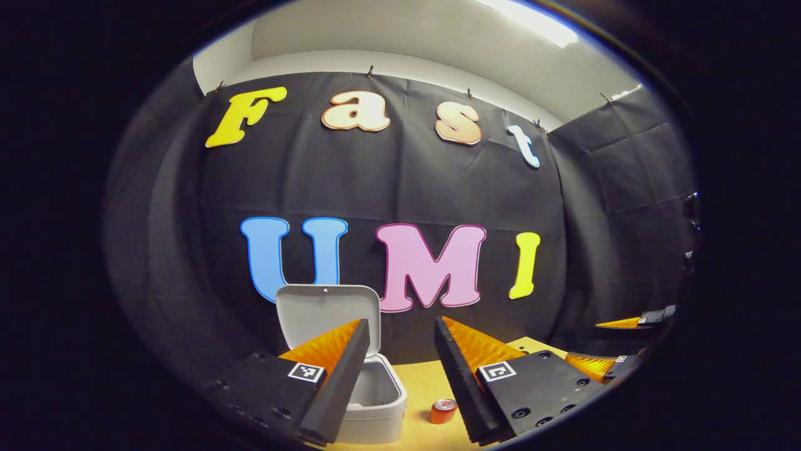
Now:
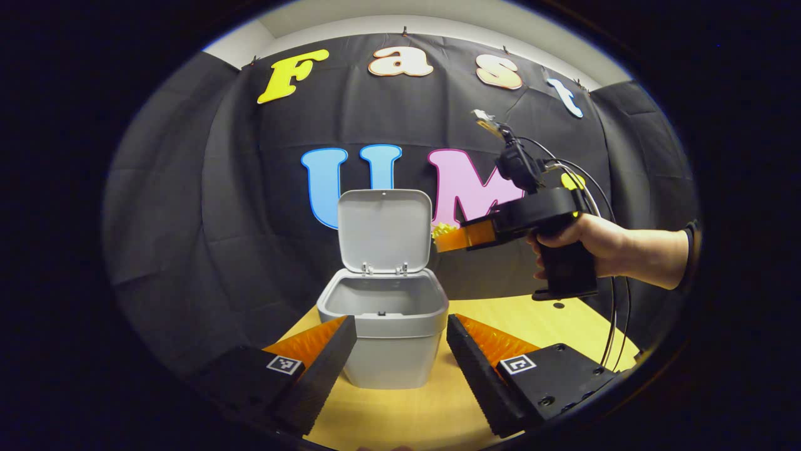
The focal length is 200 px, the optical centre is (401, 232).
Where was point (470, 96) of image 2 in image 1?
[426, 156]
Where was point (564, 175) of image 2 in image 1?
[519, 236]
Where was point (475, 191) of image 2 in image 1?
[427, 268]
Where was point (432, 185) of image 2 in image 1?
[381, 263]
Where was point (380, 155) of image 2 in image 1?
[325, 230]
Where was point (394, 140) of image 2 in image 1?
[340, 212]
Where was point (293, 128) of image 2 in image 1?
[237, 186]
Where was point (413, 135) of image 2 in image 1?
[361, 206]
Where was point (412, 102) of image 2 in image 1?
[361, 166]
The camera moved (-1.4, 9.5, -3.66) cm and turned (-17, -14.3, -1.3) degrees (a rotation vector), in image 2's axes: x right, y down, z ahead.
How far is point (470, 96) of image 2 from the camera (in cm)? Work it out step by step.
Match in image 1: (426, 156)
Lens distortion: too large to triangulate
Depth by eye ≈ 49.7 cm
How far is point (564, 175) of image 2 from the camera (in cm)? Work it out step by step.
Match in image 1: (519, 236)
Lens distortion: too large to triangulate
Depth by eye ≈ 53.9 cm
